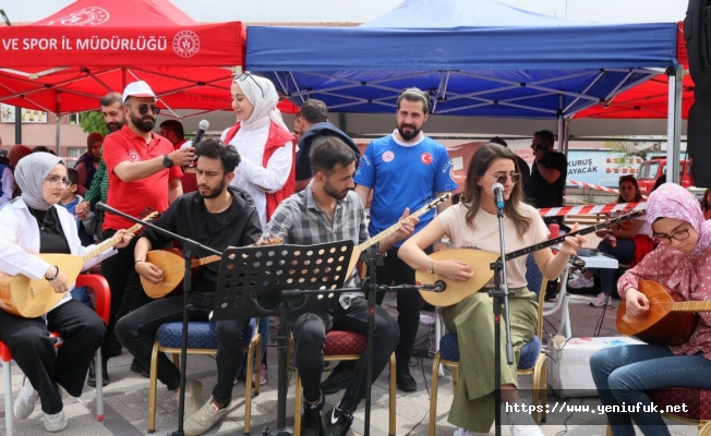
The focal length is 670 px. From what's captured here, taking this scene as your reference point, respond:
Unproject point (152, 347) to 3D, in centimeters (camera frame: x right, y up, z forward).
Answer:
(-106, -67, 348)

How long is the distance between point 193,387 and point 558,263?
6.53ft

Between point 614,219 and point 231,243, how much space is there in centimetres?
194

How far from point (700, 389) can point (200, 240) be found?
245cm

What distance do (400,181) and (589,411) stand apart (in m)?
1.70

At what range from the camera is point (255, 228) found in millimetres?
3674

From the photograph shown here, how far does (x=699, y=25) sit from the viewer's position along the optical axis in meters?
3.18

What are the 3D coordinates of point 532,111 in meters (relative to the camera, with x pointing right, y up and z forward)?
(2.35, 1.41, 8.88)

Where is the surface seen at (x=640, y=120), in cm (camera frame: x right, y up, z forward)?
(446, 153, 1049)

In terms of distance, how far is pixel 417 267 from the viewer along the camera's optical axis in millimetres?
3344

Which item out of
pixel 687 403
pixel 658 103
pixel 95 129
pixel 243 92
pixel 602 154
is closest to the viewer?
pixel 687 403

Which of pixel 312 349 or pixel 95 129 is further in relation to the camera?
pixel 95 129

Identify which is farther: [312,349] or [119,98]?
[119,98]

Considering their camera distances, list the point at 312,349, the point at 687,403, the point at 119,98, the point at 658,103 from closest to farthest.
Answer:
1. the point at 687,403
2. the point at 312,349
3. the point at 119,98
4. the point at 658,103

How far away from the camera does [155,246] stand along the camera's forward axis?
374cm

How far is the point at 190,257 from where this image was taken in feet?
9.52

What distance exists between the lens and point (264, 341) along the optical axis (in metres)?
3.88

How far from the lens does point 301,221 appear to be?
135 inches

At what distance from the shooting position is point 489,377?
2939mm

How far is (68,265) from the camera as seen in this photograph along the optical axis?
11.4ft

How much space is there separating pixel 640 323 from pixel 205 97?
765 cm

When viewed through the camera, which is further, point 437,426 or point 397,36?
point 397,36

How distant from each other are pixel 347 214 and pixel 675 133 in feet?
8.68
